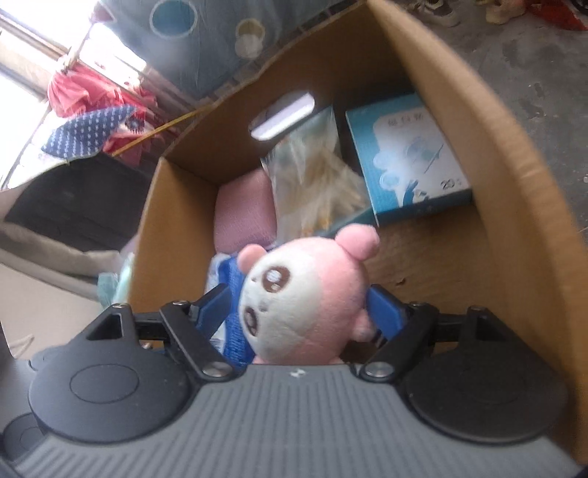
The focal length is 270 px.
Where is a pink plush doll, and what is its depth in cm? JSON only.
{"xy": [303, 294], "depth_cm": 11.7}
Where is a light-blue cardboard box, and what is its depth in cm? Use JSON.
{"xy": [413, 175], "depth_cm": 15.7}
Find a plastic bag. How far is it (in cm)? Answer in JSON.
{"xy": [317, 191], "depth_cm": 21.4}
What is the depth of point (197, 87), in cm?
118.3
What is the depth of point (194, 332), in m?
0.071
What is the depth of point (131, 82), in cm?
117.7
